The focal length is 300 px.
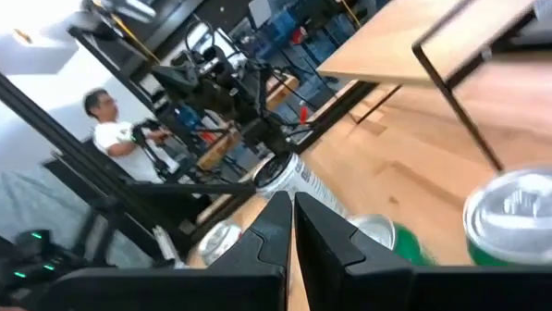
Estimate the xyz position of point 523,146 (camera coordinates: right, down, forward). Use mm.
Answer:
(235, -8, 287)

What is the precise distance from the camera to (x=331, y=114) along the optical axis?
691mm

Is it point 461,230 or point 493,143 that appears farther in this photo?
point 493,143

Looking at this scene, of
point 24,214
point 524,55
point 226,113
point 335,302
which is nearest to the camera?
point 335,302

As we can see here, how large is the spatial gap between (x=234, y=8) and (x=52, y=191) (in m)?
2.999

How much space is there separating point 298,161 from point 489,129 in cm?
21.9

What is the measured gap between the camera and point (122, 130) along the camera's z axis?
2074mm

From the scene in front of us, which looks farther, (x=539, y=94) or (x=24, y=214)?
(x=24, y=214)

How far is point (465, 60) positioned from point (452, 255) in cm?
16.3

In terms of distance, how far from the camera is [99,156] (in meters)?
0.667

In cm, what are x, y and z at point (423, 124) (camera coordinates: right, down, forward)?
(20.7, -4.3, 42.3)

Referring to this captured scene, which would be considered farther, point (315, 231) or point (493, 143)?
point (493, 143)

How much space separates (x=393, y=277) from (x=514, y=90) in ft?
1.344

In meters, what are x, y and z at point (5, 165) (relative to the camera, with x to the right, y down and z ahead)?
(-2.140, 0.077, 2.296)

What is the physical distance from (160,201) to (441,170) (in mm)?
626

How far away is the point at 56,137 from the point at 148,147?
1.520m

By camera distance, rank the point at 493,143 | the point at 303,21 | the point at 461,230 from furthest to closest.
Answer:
the point at 303,21 > the point at 493,143 > the point at 461,230

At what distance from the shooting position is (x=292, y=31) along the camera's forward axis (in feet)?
13.425

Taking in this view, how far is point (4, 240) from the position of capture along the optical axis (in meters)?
1.989

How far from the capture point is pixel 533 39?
0.366m

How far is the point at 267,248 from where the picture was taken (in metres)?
0.065

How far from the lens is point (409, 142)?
418 millimetres

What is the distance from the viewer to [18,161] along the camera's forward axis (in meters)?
2.358
